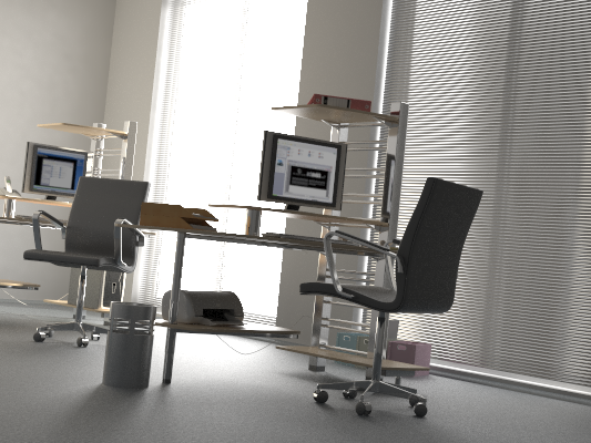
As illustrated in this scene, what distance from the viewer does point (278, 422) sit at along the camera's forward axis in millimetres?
3842

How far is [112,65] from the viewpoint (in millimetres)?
9485

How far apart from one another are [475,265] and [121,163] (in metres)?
2.94

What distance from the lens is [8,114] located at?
8872 mm

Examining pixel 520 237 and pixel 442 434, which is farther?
pixel 520 237

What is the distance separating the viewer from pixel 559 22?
5.79 meters

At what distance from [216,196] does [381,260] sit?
3182mm

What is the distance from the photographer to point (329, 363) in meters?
6.22

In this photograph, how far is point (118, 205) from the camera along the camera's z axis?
250 inches

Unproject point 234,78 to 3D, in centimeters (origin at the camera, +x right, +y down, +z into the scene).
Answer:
(-51, -120, 829)

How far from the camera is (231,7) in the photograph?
27.1ft

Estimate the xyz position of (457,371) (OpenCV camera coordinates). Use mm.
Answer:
(999, 927, 6024)

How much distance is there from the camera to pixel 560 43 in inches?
227

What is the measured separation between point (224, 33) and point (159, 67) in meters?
0.94

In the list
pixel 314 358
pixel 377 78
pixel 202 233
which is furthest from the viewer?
pixel 377 78

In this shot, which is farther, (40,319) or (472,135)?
(40,319)

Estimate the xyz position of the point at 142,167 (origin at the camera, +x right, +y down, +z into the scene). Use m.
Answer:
(-1.38, -0.48, 8.92)

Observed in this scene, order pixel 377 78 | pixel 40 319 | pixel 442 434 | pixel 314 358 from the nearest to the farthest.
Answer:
1. pixel 442 434
2. pixel 314 358
3. pixel 377 78
4. pixel 40 319

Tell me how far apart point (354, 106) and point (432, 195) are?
1.35 m

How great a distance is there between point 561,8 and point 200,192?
3.62 meters

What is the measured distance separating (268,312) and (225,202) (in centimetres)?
107

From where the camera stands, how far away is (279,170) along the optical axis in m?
5.28
